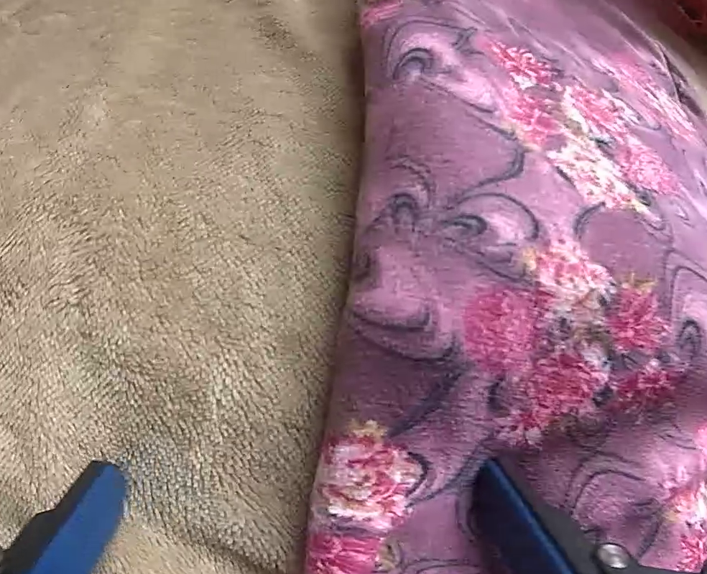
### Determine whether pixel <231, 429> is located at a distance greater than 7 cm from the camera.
yes

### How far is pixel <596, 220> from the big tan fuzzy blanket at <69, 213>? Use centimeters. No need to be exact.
Estimated: 15 cm.

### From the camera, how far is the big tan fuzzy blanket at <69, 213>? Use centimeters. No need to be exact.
11 cm or so.

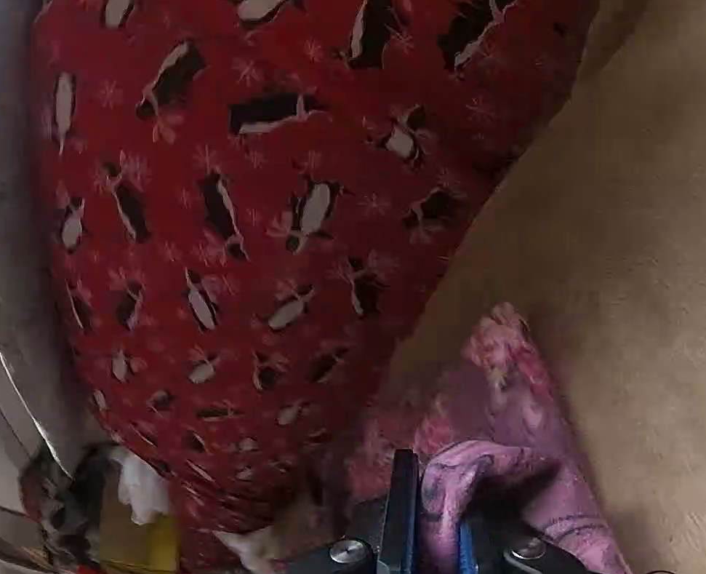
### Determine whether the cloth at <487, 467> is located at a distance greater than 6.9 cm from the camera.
yes

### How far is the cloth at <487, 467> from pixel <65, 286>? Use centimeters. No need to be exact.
Estimated: 33 cm.

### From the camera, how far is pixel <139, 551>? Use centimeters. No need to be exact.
88 cm or so.

